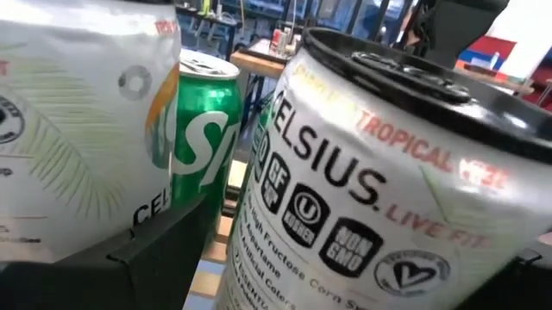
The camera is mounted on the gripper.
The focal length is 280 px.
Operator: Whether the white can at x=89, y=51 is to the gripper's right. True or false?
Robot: false
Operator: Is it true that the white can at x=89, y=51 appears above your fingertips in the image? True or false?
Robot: true
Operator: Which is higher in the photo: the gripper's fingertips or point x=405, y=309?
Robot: the gripper's fingertips
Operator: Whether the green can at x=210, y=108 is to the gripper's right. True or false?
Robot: false
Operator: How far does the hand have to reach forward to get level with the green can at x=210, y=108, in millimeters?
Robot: about 34 millimeters
